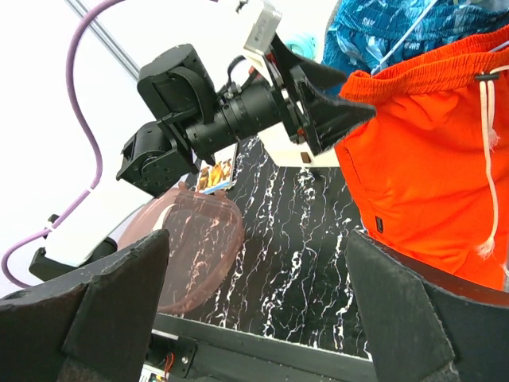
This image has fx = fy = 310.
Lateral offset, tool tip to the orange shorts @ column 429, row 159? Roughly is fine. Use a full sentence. The arm's lateral step to align the jaws with the orange shorts @ column 429, row 159 is 26 centimeters right.
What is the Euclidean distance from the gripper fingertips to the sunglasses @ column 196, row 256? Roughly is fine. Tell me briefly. I don't see any sunglasses in this image.
